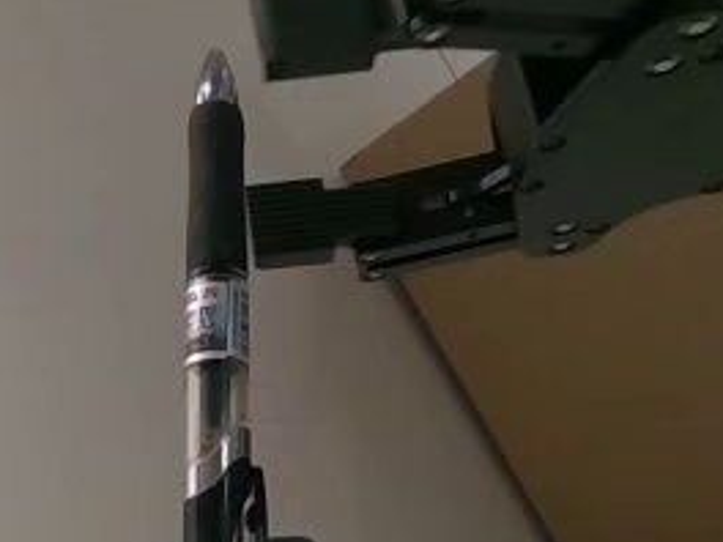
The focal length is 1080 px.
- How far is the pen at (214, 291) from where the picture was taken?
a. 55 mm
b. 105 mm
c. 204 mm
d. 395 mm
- c.
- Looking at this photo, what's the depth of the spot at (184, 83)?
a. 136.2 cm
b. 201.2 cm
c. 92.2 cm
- c.
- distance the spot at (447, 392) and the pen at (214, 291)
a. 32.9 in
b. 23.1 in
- a.
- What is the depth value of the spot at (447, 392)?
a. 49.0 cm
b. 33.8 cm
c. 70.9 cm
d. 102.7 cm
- d.
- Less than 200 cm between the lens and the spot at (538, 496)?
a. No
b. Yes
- b.
